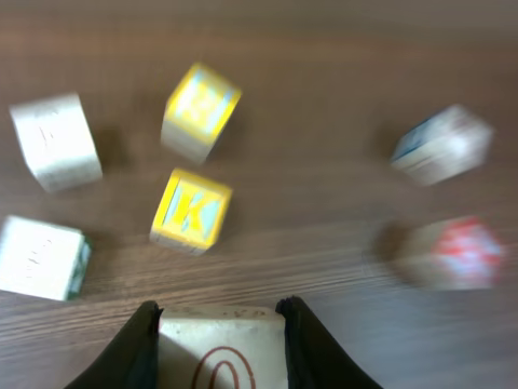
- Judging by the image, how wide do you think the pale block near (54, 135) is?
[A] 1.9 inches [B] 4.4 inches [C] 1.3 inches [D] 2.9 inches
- C
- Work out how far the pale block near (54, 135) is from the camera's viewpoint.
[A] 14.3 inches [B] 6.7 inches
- B
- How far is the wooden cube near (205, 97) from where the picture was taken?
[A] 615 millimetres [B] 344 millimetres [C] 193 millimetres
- C
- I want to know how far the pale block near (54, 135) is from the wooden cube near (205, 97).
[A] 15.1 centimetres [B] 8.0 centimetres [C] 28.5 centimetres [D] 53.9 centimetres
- B
